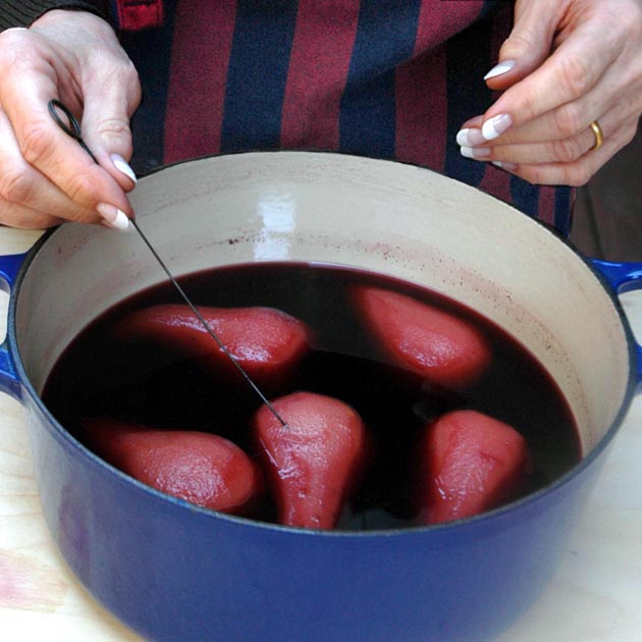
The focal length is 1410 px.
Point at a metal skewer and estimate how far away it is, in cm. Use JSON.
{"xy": [172, 279], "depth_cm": 66.9}
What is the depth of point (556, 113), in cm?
71.8
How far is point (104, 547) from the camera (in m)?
0.548
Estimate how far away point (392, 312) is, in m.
0.709
